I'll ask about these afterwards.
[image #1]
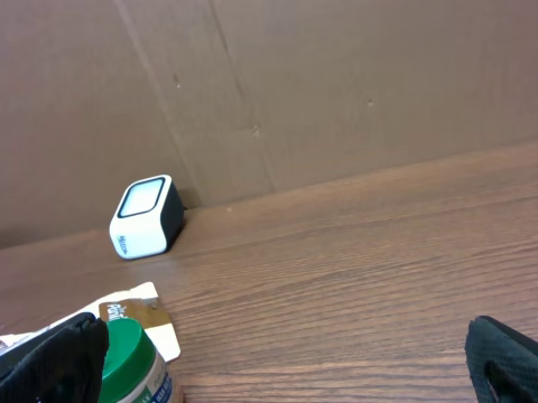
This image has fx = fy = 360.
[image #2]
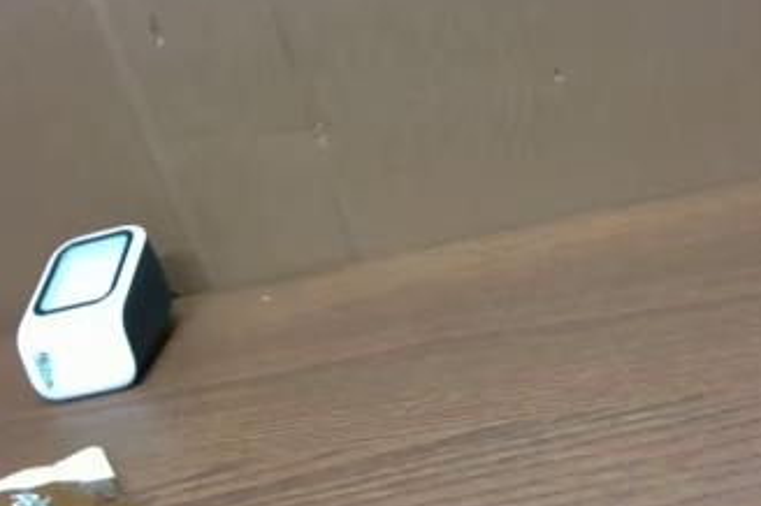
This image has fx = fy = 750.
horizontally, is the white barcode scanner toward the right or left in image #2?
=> Left.
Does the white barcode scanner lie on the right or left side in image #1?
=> Left.
